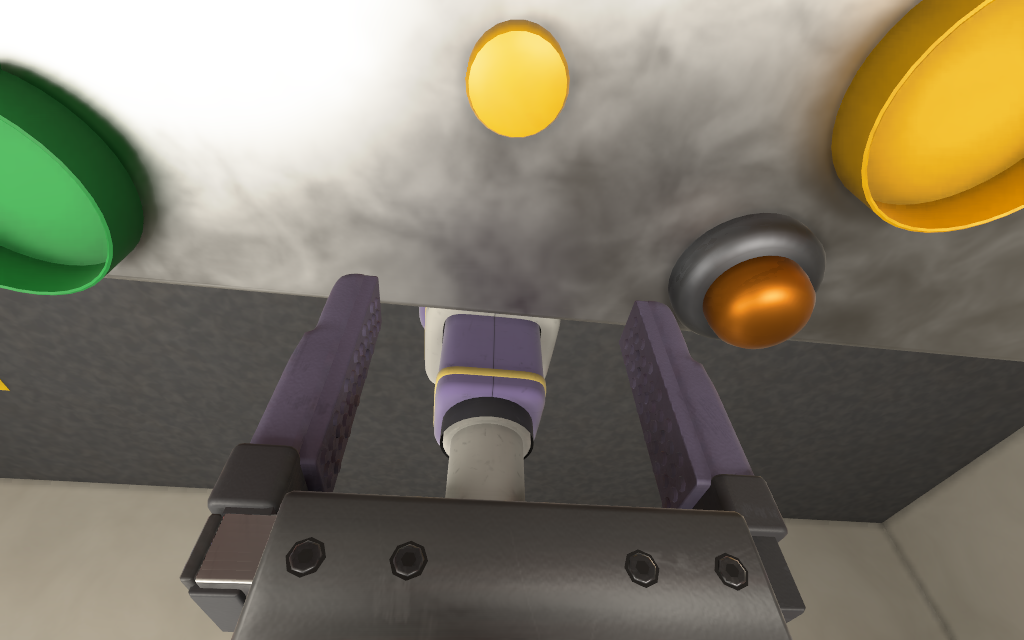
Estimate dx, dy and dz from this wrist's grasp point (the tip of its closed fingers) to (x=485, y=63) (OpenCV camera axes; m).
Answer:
(-0.013, -0.138, 0.124)

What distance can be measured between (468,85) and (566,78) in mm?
55

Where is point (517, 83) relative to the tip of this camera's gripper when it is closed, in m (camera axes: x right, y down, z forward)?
(0.005, -0.130, 0.129)

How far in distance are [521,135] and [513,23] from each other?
5.7cm

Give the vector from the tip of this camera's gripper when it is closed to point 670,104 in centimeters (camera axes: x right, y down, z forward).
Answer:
(10.1, -13.2, 16.0)

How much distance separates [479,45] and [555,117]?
0.06 meters

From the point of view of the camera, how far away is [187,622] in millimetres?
1881

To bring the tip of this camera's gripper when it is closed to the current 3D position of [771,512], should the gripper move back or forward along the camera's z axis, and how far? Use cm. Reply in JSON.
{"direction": "back", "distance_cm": 4.8}

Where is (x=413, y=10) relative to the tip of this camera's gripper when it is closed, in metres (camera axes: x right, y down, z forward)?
(-0.053, -0.168, 0.125)

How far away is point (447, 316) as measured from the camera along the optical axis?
67.1 cm

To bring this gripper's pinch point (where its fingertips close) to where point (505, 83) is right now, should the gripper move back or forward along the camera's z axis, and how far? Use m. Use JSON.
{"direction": "forward", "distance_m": 0.129}

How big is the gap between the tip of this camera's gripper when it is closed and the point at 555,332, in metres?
0.57

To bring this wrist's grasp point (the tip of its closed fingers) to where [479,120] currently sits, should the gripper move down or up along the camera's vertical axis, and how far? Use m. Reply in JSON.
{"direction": "up", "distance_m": 0.124}

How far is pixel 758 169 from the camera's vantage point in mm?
319

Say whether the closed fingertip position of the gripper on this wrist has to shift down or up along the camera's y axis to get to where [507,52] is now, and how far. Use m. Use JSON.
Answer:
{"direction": "up", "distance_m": 0.141}

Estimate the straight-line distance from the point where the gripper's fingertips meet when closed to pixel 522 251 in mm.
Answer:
237

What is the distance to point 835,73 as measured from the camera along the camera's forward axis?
28.0 cm

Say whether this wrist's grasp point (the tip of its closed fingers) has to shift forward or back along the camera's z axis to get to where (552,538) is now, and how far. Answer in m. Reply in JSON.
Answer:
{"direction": "back", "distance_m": 0.065}

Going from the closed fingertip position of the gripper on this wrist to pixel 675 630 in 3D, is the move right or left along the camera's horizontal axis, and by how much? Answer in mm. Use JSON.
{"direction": "right", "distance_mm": 22}

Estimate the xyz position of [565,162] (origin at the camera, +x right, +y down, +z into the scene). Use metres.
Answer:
(0.036, -0.107, 0.314)
